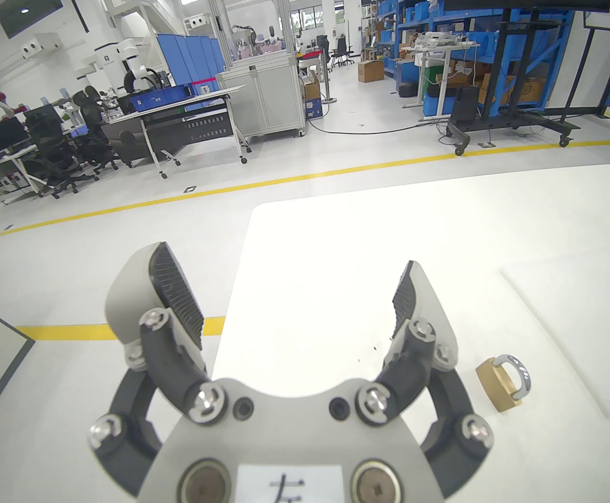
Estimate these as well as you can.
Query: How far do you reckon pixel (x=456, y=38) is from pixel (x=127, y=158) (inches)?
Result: 175.8 in
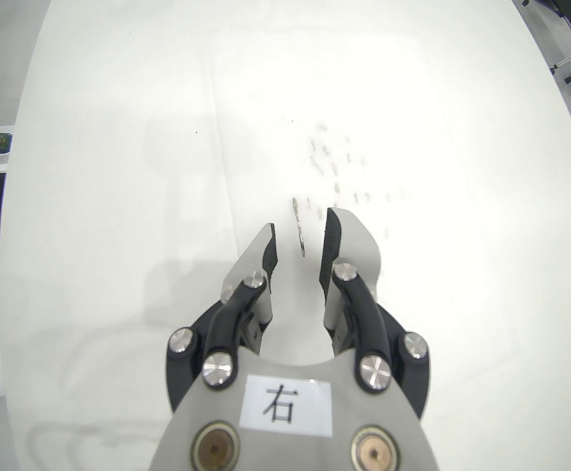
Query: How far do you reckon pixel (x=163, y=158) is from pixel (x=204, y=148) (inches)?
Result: 1.1 in
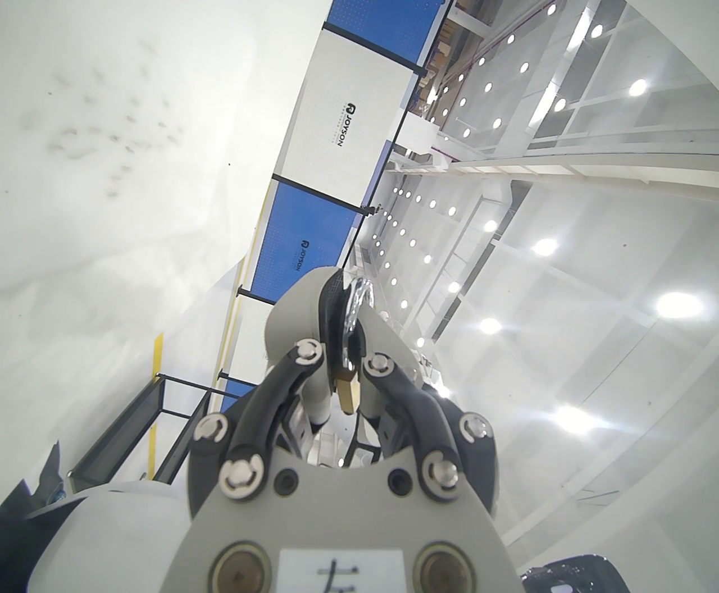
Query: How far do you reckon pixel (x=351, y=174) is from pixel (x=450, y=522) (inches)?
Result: 120.3 in
